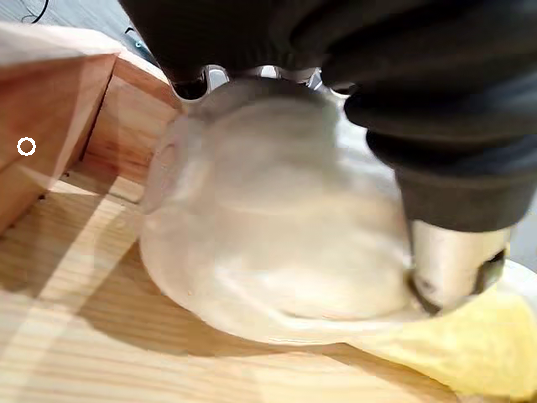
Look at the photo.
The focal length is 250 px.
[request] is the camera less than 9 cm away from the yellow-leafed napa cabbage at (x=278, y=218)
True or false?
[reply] true
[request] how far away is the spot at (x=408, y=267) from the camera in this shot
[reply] roughly 7 cm
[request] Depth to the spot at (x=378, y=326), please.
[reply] roughly 8 cm
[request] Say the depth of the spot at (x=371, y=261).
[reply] roughly 7 cm
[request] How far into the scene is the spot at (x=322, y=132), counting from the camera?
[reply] roughly 7 cm
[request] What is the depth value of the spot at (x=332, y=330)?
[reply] roughly 8 cm
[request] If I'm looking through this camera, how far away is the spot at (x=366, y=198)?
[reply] roughly 7 cm
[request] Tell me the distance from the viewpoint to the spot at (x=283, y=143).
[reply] roughly 7 cm
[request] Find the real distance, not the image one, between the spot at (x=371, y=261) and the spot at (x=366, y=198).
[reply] roughly 2 cm
